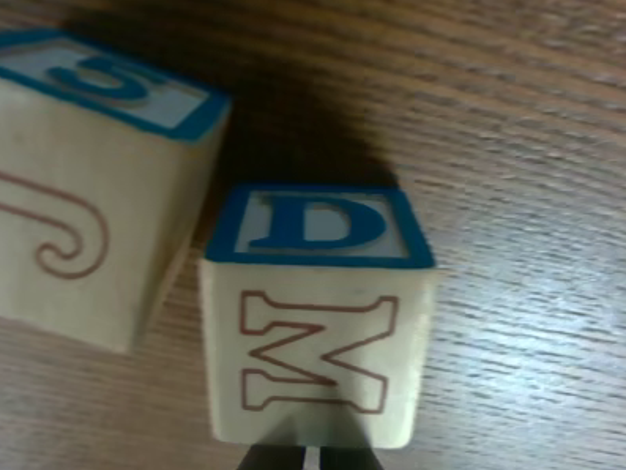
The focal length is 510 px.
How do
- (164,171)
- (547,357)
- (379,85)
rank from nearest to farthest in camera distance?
(164,171) < (379,85) < (547,357)

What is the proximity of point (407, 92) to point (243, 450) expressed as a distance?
0.278 feet

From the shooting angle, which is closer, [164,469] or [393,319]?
[393,319]

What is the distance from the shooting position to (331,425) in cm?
7.2

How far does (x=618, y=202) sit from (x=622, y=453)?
2.51 inches

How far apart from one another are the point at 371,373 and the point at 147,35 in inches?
2.37

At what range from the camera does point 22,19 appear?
0.08 metres

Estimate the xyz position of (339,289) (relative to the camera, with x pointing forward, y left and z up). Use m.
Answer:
(0.065, -0.003, -0.007)

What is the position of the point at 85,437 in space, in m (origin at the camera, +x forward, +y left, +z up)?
(0.113, 0.051, -0.046)

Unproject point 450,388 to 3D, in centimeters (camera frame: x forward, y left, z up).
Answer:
(10.8, -2.9, -3.3)

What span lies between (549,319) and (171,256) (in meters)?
0.07

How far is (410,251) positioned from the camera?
6.8 cm

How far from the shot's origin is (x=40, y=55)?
0.06 metres

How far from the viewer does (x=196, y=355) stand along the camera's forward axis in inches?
4.09

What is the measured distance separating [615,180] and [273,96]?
0.199 feet

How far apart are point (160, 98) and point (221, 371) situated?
0.04 meters

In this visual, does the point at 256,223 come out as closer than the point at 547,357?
Yes

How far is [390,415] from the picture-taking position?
0.234ft

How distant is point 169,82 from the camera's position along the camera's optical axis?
76 mm

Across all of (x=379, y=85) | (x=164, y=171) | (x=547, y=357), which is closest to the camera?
(x=164, y=171)

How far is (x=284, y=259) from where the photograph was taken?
2.56 inches

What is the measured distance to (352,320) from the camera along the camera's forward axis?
0.217ft

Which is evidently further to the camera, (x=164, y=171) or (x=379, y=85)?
(x=379, y=85)
